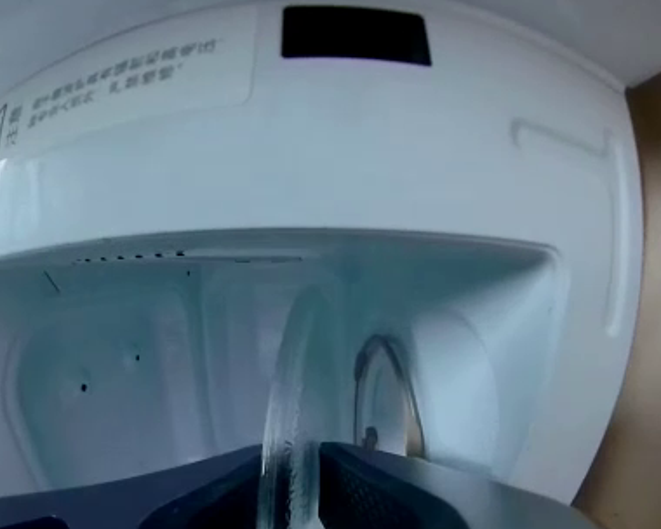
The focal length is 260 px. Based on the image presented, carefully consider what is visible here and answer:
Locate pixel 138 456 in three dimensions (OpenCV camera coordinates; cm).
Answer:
(-15.8, 15.2, 14.7)

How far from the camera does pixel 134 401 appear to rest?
16.2cm

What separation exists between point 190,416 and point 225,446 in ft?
0.265

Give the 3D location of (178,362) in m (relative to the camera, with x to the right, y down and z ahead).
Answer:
(-0.155, 0.095, 0.229)

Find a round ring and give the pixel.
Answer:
(387,388)

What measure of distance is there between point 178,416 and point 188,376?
0.145 ft

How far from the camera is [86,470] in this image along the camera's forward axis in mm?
93

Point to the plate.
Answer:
(291, 423)

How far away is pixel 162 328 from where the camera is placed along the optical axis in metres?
0.211

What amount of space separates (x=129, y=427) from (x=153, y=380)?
0.162 feet

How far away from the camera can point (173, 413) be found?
0.209m

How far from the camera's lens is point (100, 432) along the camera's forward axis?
0.116 m

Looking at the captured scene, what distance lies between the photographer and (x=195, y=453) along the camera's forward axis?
0.228m

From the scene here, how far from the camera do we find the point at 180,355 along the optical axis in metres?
0.233

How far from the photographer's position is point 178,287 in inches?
9.20
